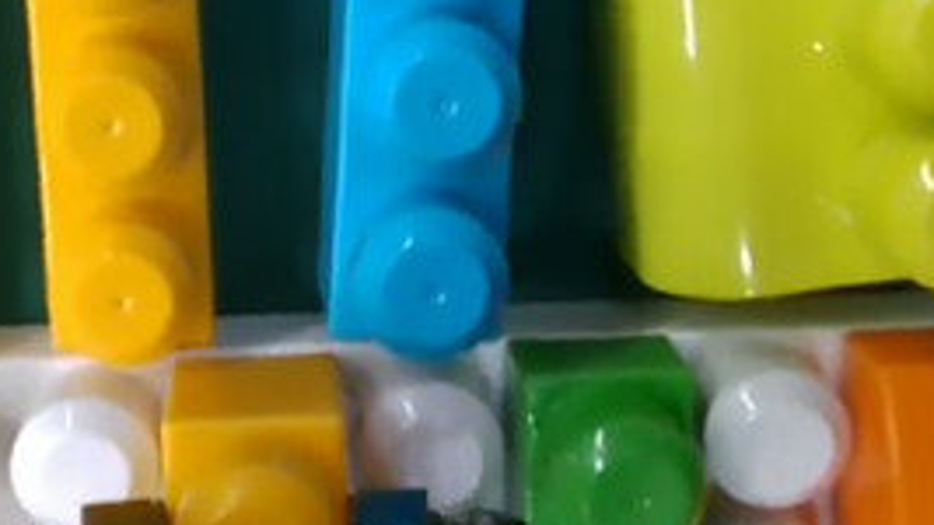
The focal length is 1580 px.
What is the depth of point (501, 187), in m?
0.281
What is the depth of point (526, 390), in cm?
28.7
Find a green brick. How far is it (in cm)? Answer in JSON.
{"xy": [603, 393], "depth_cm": 28.6}
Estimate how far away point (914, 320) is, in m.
0.308
